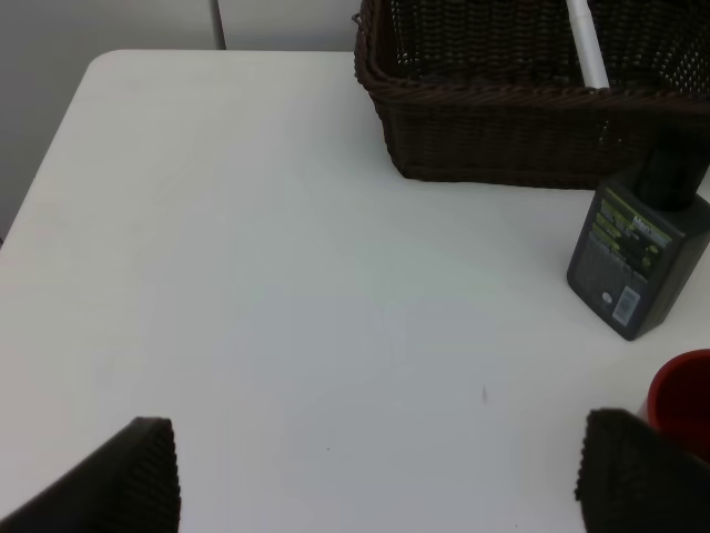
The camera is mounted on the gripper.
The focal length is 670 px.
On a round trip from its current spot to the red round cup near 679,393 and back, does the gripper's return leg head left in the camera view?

yes

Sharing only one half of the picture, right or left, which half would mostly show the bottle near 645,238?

right

